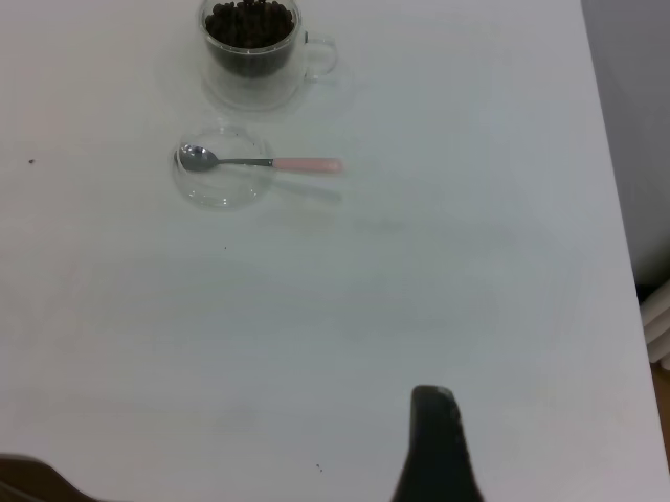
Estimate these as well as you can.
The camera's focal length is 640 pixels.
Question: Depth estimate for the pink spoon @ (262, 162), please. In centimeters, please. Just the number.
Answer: 55

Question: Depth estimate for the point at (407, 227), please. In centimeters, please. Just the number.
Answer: 53

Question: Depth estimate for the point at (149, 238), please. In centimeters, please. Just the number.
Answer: 51

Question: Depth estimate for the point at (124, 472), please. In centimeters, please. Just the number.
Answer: 43

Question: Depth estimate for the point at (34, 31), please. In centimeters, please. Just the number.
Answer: 60

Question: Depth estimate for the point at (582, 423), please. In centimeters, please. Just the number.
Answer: 47

